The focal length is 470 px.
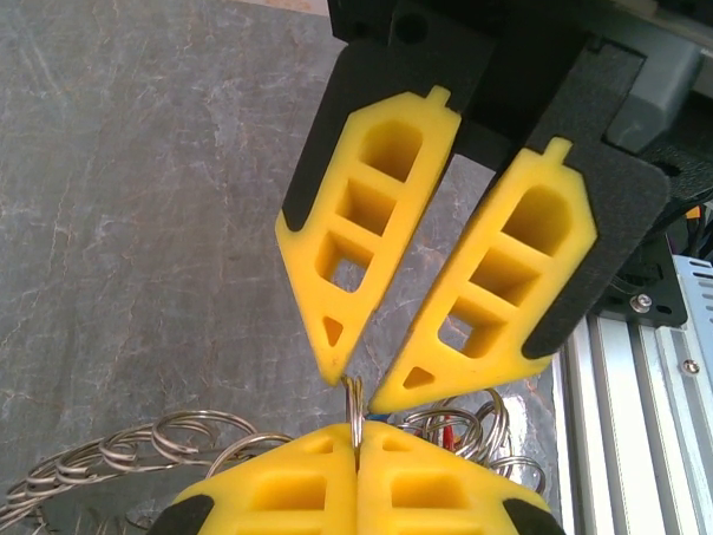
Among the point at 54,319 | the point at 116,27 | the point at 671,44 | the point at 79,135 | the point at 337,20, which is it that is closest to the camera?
the point at 671,44

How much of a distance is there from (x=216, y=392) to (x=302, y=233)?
8.35 inches

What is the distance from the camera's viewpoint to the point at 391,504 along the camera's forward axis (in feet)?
0.210

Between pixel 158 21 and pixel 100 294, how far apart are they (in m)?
0.351

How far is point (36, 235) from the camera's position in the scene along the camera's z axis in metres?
0.329

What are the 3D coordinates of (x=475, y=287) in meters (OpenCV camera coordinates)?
(0.023, 0.004, 0.089)

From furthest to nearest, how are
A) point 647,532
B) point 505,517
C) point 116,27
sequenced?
point 116,27 > point 647,532 > point 505,517

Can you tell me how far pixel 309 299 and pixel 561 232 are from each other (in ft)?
0.167

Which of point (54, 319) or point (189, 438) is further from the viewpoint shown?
point (54, 319)

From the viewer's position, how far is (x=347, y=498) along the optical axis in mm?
63

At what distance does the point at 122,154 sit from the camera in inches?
15.13

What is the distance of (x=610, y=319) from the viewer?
0.332 metres

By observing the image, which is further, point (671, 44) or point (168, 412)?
point (168, 412)

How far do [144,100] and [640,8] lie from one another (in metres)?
0.435

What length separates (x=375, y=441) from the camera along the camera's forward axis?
0.081 metres

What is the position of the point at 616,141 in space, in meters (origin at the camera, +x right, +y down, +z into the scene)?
(0.045, -0.022, 0.081)

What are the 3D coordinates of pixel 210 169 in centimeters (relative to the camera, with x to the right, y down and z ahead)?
(-12.0, -8.1, 38.2)

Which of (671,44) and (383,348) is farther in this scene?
(383,348)

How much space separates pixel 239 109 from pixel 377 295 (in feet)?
1.267

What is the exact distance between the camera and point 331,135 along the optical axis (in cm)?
9.1

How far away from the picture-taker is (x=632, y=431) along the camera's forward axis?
0.287 metres

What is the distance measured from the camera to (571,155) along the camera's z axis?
82mm

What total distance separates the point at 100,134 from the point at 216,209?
13.7 cm
